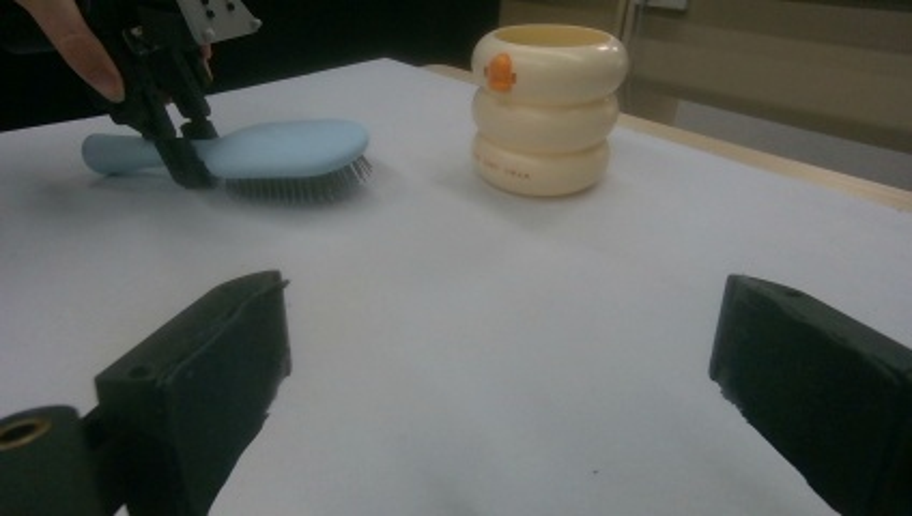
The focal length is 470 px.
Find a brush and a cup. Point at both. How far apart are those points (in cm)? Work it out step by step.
Brush: pixel (282, 162), depth ≈ 31.5 cm
Cup: pixel (549, 69), depth ≈ 27.6 cm
Gap in the image plane ≈ 17.8 cm
Depth gap = 31.5 - 27.6 = 3.9 cm
Distance = √(gap in the image plane² + depth gap²) = √(17.8² + 3.9²) = 18.2 cm
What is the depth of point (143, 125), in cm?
30.6
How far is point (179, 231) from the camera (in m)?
0.295
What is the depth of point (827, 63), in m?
1.296
